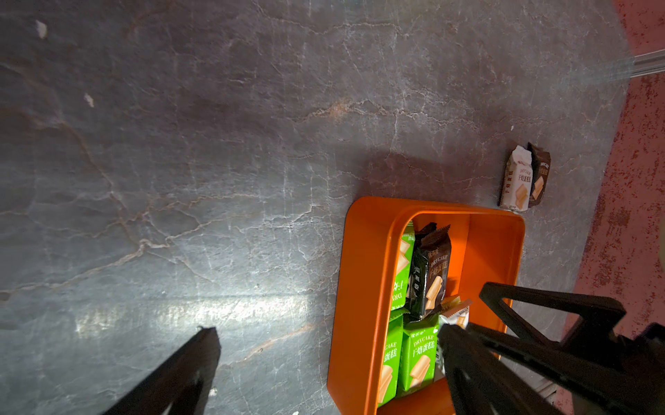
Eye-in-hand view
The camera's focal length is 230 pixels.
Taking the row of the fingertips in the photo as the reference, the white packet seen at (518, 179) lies above it.
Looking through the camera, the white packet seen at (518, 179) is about 0.314 meters away.
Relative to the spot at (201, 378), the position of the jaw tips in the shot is higher.
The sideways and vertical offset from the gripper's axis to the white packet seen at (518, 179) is 0.254 meters right and 0.024 meters down.
